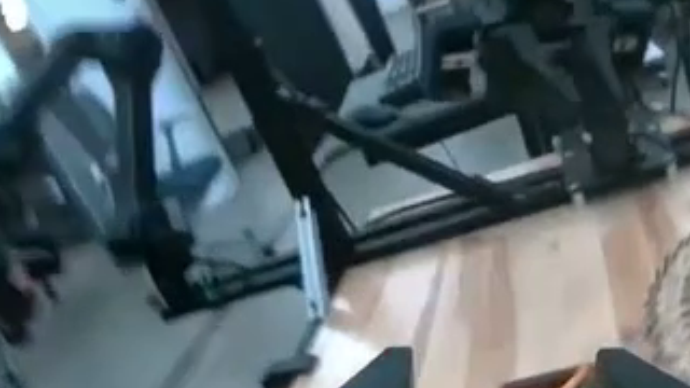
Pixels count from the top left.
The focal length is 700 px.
Give me the depth of the point at (468, 380).
577 mm

Give me the depth of the point at (591, 218).
739 mm

Give me the depth of the point at (309, 233).
861 mm

Give me the depth of the point at (438, 365).
617 mm

Give me the depth of the point at (684, 300).
534 mm

Give me the depth of the point at (658, 167).
749 mm

What distance is the point at (404, 274) from the camera at?
816 mm

What's the 3D distance the point at (404, 274) to the point at (591, 218)?
224 mm

